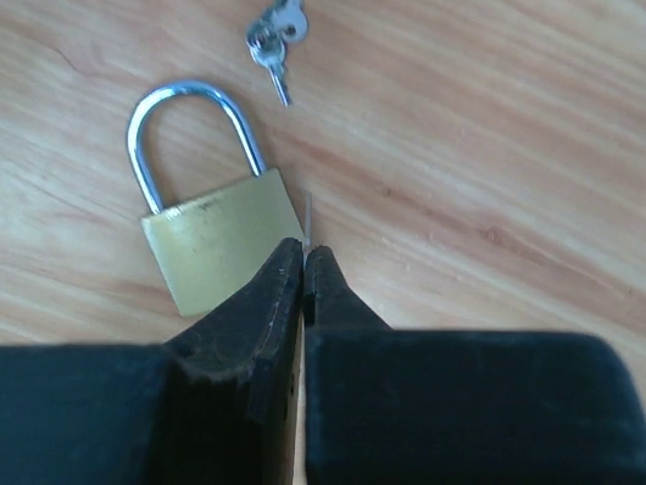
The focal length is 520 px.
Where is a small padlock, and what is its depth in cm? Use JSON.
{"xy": [215, 235], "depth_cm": 22.8}
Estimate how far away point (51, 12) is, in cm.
22.5
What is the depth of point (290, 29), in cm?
22.9
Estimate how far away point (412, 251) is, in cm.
25.0
